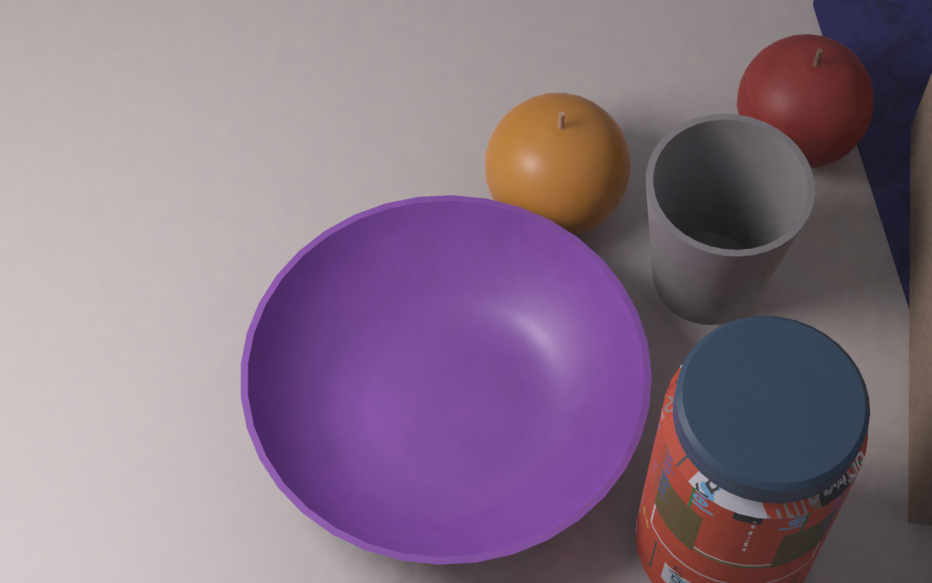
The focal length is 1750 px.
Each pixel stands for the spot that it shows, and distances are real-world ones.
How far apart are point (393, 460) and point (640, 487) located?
0.343ft

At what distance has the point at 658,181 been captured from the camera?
0.738 meters

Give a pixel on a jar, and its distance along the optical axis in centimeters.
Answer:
(752,455), 59.6 centimeters

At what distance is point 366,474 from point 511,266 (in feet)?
0.366

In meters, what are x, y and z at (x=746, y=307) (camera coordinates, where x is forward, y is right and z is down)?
(0.768, 0.123, 0.007)

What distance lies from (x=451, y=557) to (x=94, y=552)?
154 millimetres

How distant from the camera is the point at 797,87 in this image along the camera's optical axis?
30.33 inches

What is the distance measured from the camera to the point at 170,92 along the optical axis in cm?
83.6

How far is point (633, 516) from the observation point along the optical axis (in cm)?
73.2

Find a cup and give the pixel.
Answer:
(723, 208)

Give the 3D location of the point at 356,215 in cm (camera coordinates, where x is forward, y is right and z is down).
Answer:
(75.5, -4.7, -3.3)

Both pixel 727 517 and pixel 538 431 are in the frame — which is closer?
pixel 727 517

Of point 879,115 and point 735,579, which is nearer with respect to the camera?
point 735,579

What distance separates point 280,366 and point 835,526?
241mm

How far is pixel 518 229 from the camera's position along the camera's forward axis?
76.0 centimetres

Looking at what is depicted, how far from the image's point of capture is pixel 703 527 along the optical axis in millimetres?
632

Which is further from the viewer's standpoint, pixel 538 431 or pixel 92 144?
pixel 92 144

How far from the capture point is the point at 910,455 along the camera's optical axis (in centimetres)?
73.9

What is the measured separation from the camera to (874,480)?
740mm
